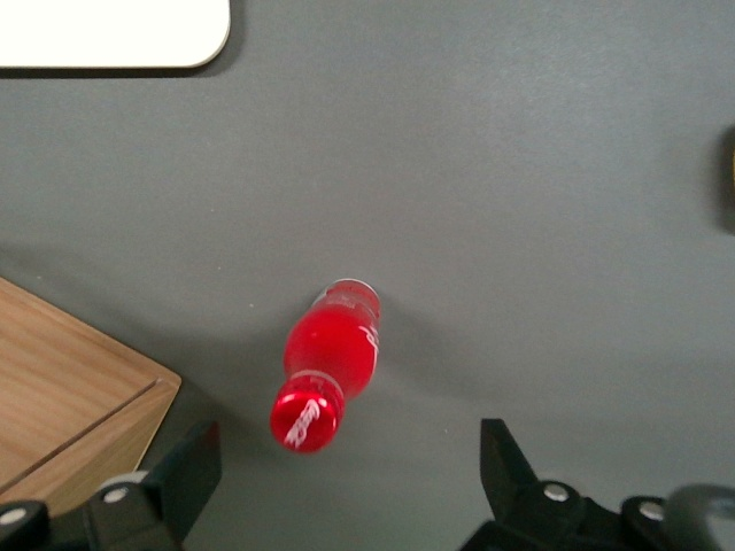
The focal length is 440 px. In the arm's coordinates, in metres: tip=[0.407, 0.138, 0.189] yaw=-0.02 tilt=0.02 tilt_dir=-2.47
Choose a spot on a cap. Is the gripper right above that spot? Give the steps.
Cap: pixel (306, 418)
Going straight down, the gripper lands at: (355, 364)
Offset right in the image ≈ -0.017 m
Offset up in the image ≈ -0.004 m
Image right, in the arm's axes = (cos(yaw), sin(yaw)) = (cos(-0.02), sin(-0.02)) = (1.000, -0.020)
Image up, in the arm's axes = (-sin(yaw), cos(yaw)) = (0.020, 1.000)
Move = offset right × image right + offset up × image up = -0.017 × (1.000, -0.020) + (-0.004) × (0.020, 1.000) = (-0.017, -0.004) m
New position = tip + move = (0.407, 0.138) + (-0.017, -0.004) = (0.390, 0.134) m
Distance to move = √((-0.017)² + (-0.004)²) = 0.017 m
Lined up (within 0.02 m)? 0.017 < 0.02, so yes
